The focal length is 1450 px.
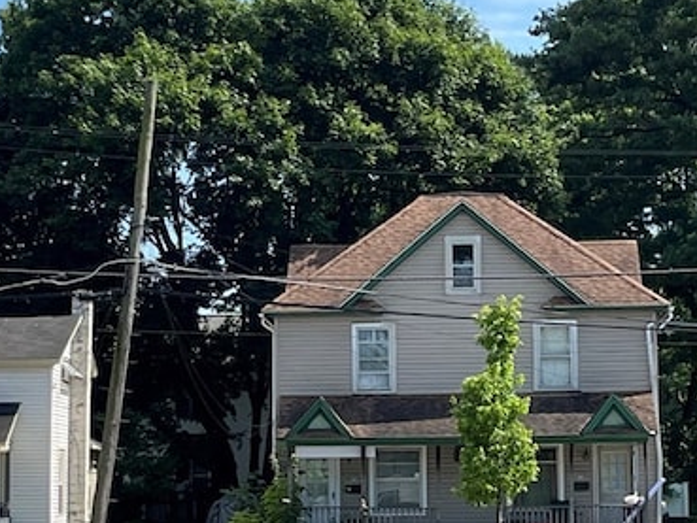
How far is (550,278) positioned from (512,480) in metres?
11.6

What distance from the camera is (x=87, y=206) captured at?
44.4 meters

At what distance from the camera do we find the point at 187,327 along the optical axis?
46.4m

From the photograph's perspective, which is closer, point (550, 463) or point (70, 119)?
point (550, 463)

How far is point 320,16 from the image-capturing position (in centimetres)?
4617

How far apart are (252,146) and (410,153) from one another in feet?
17.0

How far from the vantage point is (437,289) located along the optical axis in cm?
3644

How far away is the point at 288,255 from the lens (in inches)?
1751

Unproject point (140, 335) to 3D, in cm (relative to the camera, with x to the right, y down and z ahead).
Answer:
(-658, 234, 4605)

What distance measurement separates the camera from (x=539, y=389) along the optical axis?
117 ft

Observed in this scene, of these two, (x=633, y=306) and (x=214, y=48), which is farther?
(x=214, y=48)

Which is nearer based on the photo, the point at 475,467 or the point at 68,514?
the point at 475,467

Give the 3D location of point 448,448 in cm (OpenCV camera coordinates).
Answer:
(245, 458, 3540)

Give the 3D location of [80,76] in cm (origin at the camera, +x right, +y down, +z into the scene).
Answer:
(-789, -544, 4311)

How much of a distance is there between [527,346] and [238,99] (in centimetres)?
1321

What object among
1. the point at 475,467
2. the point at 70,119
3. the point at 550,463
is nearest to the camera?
the point at 475,467

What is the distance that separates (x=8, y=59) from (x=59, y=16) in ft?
7.52

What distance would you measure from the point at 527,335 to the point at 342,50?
1362 centimetres

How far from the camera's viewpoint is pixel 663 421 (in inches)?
1889

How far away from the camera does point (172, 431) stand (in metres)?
48.5

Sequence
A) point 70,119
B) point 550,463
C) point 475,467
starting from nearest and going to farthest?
point 475,467 < point 550,463 < point 70,119

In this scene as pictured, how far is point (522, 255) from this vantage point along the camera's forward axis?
119 ft

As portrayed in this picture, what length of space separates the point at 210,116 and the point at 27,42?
6.88 metres
